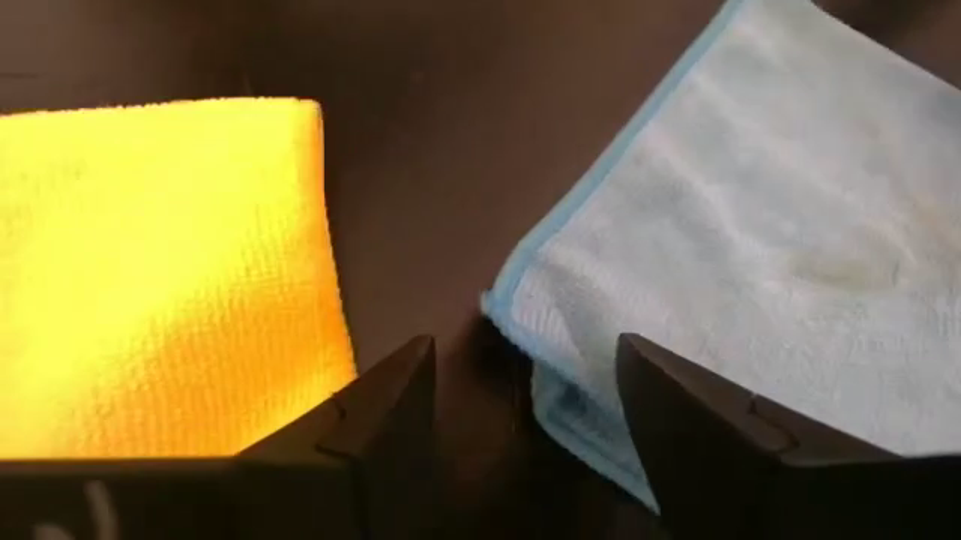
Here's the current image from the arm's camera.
<question>sideways move needed to align with the cloth at <174, 342>?</question>
<answer>left: 0.075 m</answer>
<question>So how far away from us is the cloth at <174, 342> in this picture?</question>
<answer>0.102 m</answer>
<question>Up or down, and how much, to bring the fingers in line with the cloth at <174, 342> in the wrist camera picture?</question>
<answer>up: 0.007 m</answer>
